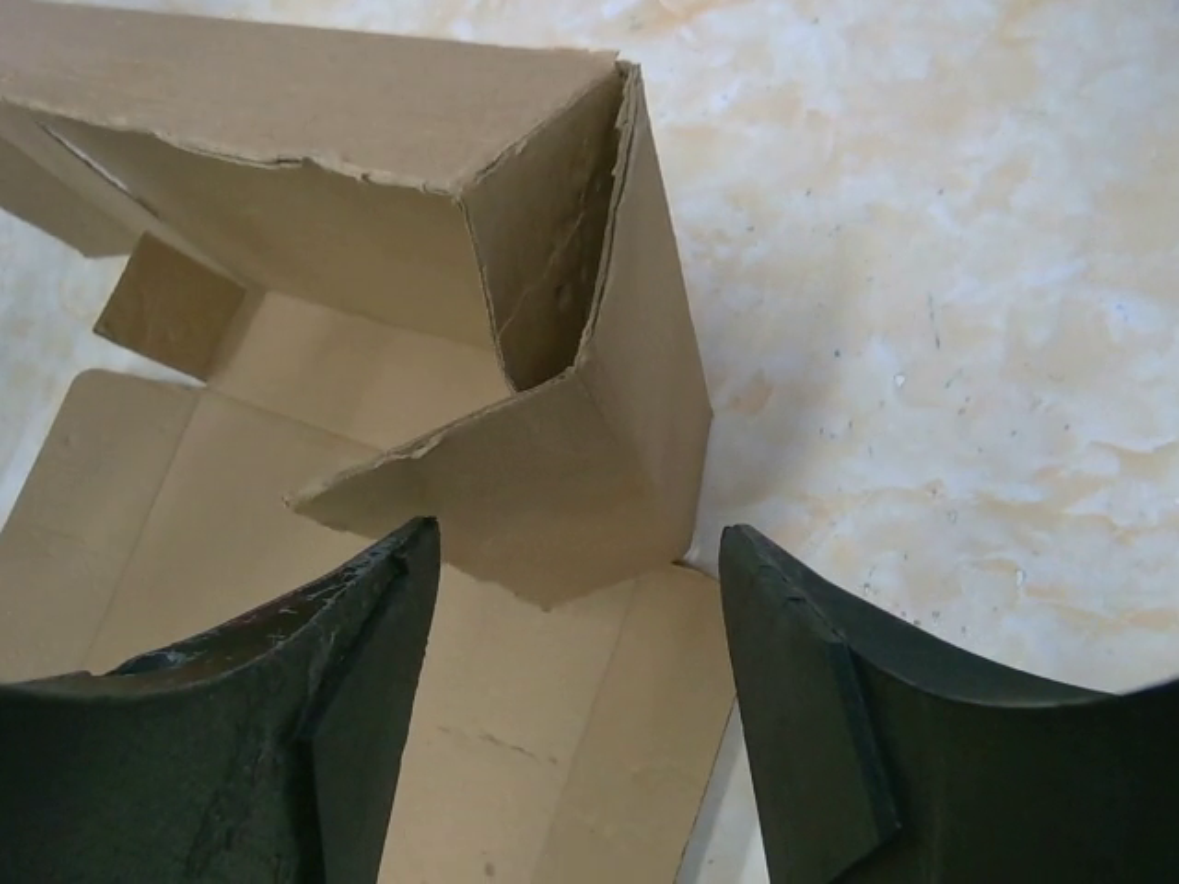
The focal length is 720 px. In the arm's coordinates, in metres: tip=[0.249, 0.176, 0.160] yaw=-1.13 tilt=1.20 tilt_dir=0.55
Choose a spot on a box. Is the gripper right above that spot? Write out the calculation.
Box: pixel (387, 339)
Where the gripper would land: (675, 610)
Error right in the picture ≈ -0.135 m
Error up in the picture ≈ 0.131 m
Picture right, in the arm's axes = (cos(yaw), sin(yaw)) = (cos(-1.13), sin(-1.13)) = (0.427, -0.904)
Picture up, in the arm's axes = (-sin(yaw), cos(yaw)) = (0.904, 0.427)
Move = error right × picture right + error up × picture up = -0.135 × (0.427, -0.904) + 0.131 × (0.904, 0.427) = (0.061, 0.178) m
New position = tip + move = (0.249, 0.176) + (0.061, 0.178) = (0.310, 0.354) m
Distance to move = √(0.061² + 0.178²) = 0.188 m
Lined up (within 0.02 m)? 0.188 ≥ 0.02, so no
